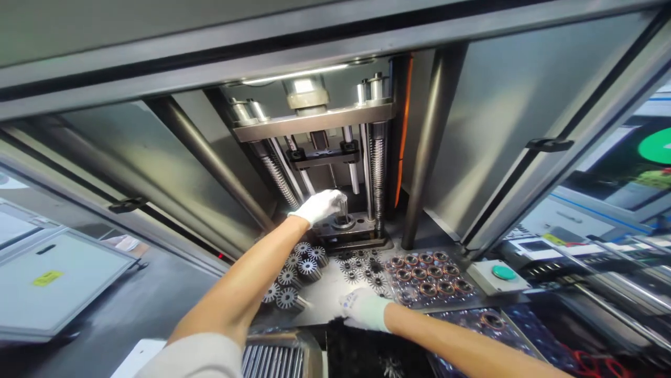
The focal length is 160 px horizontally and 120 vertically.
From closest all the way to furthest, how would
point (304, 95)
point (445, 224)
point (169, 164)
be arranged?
point (304, 95), point (169, 164), point (445, 224)

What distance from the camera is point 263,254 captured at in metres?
0.24

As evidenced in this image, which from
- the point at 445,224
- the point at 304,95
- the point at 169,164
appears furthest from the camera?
the point at 445,224

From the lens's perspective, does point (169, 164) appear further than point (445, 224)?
No

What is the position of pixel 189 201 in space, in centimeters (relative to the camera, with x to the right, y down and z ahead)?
(-37.1, 4.5, 43.0)

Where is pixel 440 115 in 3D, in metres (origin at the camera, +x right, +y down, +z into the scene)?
(0.165, -0.145, 0.248)

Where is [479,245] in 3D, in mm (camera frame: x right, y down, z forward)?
(386, 195, 427)

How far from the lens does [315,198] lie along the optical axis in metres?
0.41

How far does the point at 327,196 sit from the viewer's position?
0.41m

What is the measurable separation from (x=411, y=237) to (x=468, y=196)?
23.0 cm

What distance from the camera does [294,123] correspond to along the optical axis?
0.866 ft

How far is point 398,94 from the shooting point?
1.160 ft

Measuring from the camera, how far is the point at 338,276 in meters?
0.50

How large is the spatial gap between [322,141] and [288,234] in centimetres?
24.8

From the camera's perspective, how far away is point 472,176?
1.467 feet

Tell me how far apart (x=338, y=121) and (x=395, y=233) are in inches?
21.60

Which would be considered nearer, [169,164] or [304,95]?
[304,95]

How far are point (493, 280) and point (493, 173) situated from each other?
34.0cm

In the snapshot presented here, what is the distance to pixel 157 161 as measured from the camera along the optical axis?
364 mm

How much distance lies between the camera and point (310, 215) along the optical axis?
37.0cm

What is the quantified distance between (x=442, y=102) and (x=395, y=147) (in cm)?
21.1

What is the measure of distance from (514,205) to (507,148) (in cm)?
15.3
